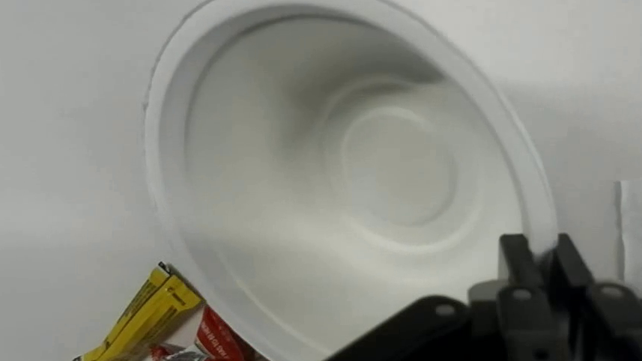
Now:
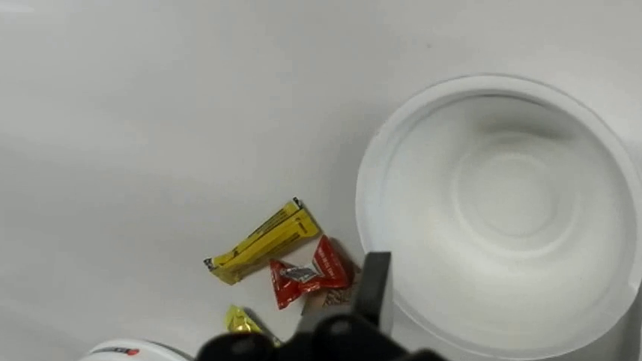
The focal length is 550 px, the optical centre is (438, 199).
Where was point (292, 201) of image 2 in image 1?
[158, 267]
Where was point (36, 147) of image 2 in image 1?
out of view
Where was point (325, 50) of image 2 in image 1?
[147, 62]
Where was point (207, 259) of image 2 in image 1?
[76, 358]
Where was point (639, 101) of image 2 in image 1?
[566, 52]
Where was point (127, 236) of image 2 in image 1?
out of view
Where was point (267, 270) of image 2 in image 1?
[149, 359]
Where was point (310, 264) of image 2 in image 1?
[192, 345]
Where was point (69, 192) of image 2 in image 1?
out of view
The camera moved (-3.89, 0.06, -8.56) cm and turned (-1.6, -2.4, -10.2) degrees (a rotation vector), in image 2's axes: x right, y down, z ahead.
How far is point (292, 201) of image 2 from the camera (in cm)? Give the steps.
In image 1: (158, 267)
Lens distortion: small
Without the rotation = (158, 267) rotated by (1.6, 2.4, 10.2) degrees = (181, 203)
Parallax in x = 181 - 292 = -111 px
Pixels from centre = 181 - 438 = -257 px
Depth = (focal length · move right - pixels from centre · move ahead) / parallax = (550 · (-3.89) - (-257) · (-8.56)) / (-111) = (-2139.5 - 2199.92) / (-111) = -4339.42 / (-111) = 39.1 cm
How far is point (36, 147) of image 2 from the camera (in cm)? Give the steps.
In image 1: out of view, so can't triangulate
Depth ≈ 47.1 cm
